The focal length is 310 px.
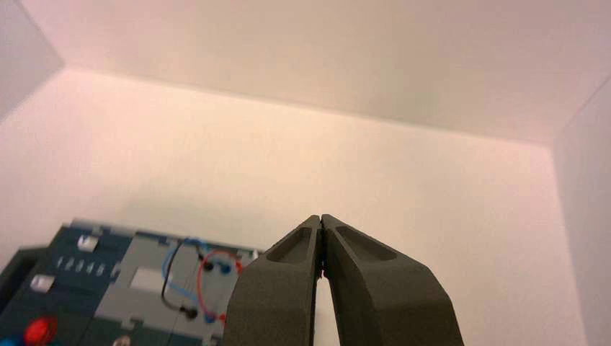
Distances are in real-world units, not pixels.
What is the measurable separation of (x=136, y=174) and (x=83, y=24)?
1.003 ft

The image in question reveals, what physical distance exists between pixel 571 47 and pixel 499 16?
101mm

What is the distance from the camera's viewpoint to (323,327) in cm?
37.3

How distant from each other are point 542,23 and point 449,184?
0.778 feet

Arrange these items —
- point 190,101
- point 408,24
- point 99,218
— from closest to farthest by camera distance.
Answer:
1. point 408,24
2. point 99,218
3. point 190,101

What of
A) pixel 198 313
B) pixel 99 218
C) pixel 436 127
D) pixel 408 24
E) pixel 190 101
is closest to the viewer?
pixel 198 313

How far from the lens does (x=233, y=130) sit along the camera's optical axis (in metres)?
0.559

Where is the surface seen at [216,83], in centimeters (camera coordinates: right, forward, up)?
(-16.9, 58.8, 16.7)

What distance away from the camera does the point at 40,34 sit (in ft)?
2.082

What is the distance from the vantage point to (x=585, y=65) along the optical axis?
15.47 inches

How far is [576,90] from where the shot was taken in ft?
1.384

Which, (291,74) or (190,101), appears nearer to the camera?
(291,74)

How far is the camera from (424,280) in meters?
0.075

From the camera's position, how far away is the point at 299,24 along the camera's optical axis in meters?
0.445

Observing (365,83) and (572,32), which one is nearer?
(572,32)

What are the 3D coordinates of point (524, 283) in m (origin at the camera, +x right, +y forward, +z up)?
(0.282, 0.388, -0.144)

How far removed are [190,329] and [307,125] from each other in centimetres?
36.7

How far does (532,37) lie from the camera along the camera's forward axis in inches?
14.94

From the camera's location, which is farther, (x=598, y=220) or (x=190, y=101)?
(x=190, y=101)

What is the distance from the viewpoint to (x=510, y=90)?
44.5 centimetres

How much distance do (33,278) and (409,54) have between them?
1.894 ft

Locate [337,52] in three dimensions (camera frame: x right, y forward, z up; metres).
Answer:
(0.051, 0.467, 0.180)

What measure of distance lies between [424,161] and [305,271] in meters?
0.471
